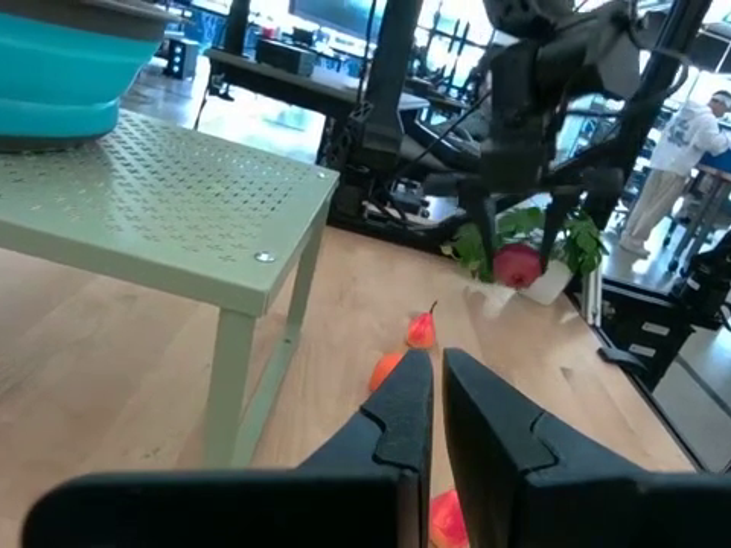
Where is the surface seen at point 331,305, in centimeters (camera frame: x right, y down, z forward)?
(-3.6, 3.3, 52.2)

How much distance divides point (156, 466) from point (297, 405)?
0.107m

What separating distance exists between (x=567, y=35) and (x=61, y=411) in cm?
45.7

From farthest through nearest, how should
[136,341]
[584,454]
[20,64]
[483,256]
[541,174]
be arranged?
[483,256] → [541,174] → [136,341] → [20,64] → [584,454]

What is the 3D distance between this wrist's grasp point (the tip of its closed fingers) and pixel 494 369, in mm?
406

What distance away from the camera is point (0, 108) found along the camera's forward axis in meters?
0.231

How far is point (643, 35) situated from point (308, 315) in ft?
1.267

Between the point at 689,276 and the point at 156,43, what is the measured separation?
33.98 inches

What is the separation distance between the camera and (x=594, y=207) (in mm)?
717

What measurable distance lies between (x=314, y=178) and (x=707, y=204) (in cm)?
433.7

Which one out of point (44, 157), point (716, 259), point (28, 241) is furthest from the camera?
point (716, 259)

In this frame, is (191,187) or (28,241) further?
(191,187)

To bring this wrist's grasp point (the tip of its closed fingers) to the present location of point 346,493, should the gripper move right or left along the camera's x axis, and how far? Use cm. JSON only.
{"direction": "left", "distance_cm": 1.6}

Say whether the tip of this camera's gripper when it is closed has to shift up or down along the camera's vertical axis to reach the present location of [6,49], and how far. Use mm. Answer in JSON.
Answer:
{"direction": "up", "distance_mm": 115}

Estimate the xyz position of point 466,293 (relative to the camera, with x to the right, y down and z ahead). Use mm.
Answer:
(134, 25, 647)

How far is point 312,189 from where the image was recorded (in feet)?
1.090

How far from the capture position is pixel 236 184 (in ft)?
0.974

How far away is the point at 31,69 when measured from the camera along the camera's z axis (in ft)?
0.740

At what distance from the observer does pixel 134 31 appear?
0.252m

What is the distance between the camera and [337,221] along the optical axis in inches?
29.29

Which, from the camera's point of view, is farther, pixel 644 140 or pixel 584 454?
pixel 644 140

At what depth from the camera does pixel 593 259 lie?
63.2cm

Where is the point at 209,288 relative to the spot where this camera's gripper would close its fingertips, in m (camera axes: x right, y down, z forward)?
(-0.075, -0.015, 0.083)

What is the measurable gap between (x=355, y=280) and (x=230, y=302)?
403 mm

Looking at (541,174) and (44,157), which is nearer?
(44,157)

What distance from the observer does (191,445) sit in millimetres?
309

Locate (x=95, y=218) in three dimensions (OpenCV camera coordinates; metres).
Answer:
(-0.111, -0.023, 0.207)
